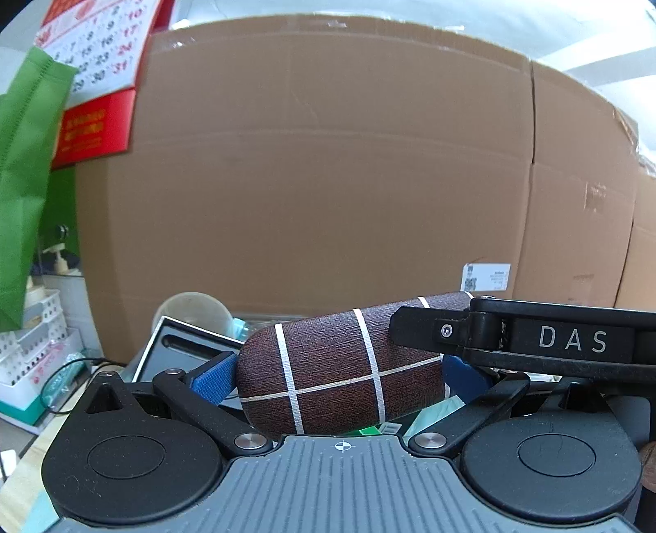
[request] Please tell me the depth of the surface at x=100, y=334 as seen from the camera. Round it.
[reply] I'd estimate 39 cm.
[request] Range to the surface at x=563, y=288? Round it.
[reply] About 42 cm from the camera.
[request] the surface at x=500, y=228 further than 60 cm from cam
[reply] No
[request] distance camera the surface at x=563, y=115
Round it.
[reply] About 32 cm from the camera.
